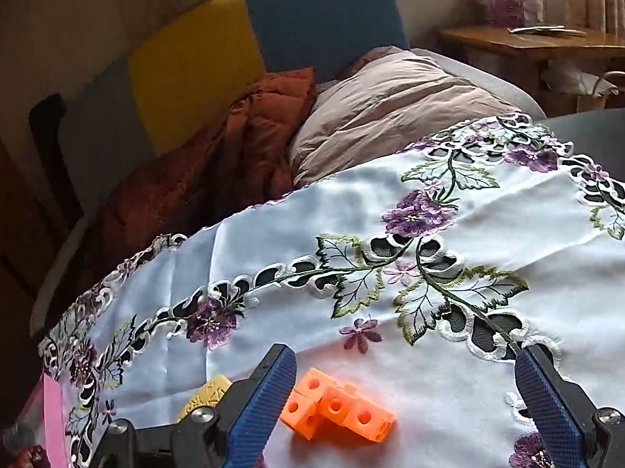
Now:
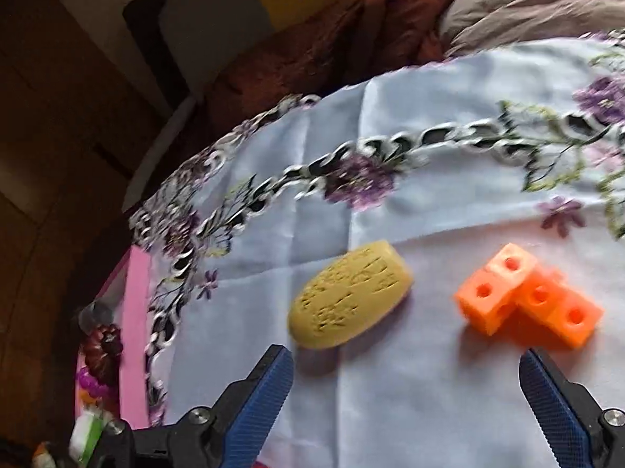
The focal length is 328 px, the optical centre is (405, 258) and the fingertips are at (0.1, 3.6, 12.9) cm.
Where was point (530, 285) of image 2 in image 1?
[328, 399]
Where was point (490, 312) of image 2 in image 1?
[297, 423]
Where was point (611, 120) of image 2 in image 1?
[414, 234]
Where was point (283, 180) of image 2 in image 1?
[156, 321]
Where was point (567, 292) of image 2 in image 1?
[357, 399]
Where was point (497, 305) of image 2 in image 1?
[303, 417]
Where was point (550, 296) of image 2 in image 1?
[343, 405]
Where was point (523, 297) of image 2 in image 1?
[324, 408]
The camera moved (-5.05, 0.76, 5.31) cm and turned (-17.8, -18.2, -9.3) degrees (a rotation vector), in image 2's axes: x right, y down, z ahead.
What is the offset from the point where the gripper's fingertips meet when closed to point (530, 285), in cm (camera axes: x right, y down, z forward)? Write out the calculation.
In image 1: (328, 399)
Lens distortion: too large to triangulate
Depth ≈ 14.2 cm
Right of the camera ≈ 5.7 cm
Down from the camera ≈ 1.3 cm
Offset = (right, down, depth) - fingertips = (5.7, 1.3, 14.2) - (0.1, 3.6, 12.9) = (5.6, -2.3, 1.3) cm
Between the fingers? no
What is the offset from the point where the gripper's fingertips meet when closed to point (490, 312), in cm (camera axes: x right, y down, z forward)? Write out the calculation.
In image 1: (297, 423)
Lens distortion: too large to triangulate
Depth ≈ 13.9 cm
Right of the camera = (x - centre x) · depth / focal length = (490 - 405) · 13.9 / 328 = 3.6 cm
Down from the camera = (y - centre y) · depth / focal length = (312 - 258) · 13.9 / 328 = 2.3 cm
Offset = (right, down, depth) - fingertips = (3.6, 2.3, 13.9) - (0.1, 3.6, 12.9) = (3.5, -1.3, 1.0) cm
Between the fingers? maybe
